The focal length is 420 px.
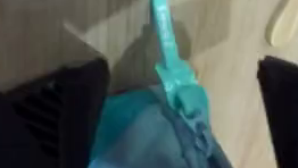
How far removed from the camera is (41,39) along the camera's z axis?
0.180m

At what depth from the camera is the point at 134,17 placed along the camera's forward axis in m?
0.200

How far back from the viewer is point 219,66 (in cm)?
26.2

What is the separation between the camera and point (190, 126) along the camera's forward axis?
0.192m

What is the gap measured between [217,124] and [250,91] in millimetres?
34

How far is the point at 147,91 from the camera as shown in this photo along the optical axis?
0.715ft

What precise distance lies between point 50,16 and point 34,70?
0.027m

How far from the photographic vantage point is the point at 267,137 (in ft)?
1.194

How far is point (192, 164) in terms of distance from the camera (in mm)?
188

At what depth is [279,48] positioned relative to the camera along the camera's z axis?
0.945 ft

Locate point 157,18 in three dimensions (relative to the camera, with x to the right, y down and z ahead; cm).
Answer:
(0.4, -3.1, 19.8)

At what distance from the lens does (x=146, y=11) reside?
0.662 ft

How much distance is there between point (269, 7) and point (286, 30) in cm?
2.6

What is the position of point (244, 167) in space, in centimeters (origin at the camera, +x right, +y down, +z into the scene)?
(8.5, 7.4, 37.4)

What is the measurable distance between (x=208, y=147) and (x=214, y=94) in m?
0.093

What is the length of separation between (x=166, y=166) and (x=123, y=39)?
6.4cm

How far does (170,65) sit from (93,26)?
40 millimetres

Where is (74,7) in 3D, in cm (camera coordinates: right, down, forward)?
(-3.2, -3.3, 17.8)
